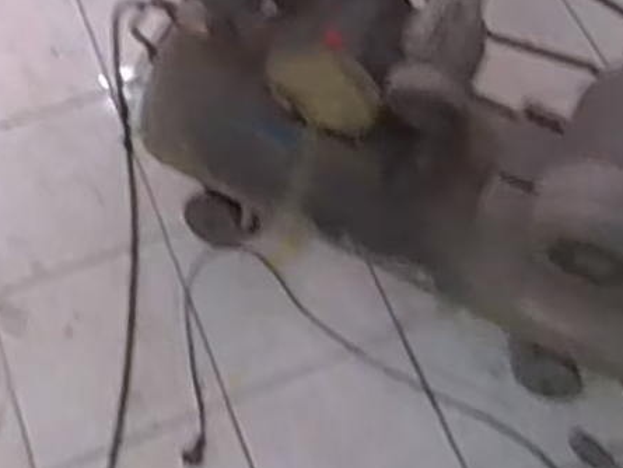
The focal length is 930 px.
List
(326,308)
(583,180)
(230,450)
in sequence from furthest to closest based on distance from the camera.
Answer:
(326,308) > (230,450) > (583,180)

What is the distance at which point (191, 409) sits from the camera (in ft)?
4.97

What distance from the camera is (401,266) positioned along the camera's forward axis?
4.545 feet

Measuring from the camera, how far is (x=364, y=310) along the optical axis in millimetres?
1627

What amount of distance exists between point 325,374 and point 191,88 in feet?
1.76

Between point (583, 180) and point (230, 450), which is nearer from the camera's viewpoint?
point (583, 180)

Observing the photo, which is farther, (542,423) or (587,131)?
(542,423)

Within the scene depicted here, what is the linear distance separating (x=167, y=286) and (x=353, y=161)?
45.8 cm

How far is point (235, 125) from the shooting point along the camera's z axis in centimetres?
131.3

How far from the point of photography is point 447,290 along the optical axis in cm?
135.9

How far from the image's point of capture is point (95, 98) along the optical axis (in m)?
1.71

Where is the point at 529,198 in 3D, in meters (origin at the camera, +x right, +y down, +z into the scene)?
(0.260, -0.044, 1.099)

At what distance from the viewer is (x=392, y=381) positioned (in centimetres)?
156.5

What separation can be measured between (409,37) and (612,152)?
27.4 centimetres

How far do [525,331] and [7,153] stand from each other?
0.96 metres

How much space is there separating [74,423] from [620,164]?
36.71 inches

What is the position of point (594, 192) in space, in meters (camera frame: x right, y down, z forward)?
(0.321, -0.048, 1.049)

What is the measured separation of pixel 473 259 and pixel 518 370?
32.2 centimetres

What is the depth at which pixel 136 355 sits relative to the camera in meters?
1.55

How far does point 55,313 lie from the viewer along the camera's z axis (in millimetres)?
1575

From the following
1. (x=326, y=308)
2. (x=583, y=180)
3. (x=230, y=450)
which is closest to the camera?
(x=583, y=180)

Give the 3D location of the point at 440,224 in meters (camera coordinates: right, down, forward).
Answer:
(0.181, -0.015, 1.305)
